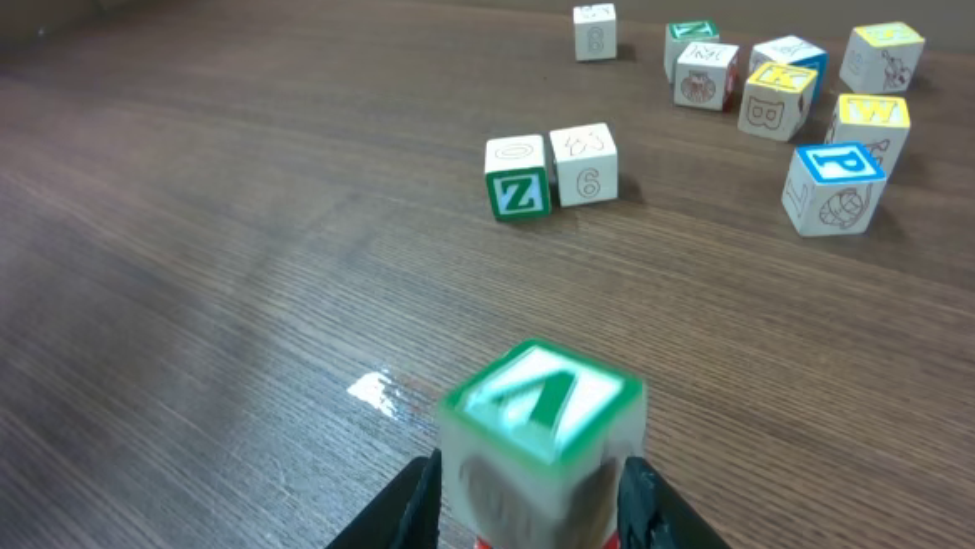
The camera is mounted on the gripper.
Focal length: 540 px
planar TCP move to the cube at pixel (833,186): Right 128 millimetres; up 14 millimetres.
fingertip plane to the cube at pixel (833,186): 155 millimetres.
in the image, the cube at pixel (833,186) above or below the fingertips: Above.
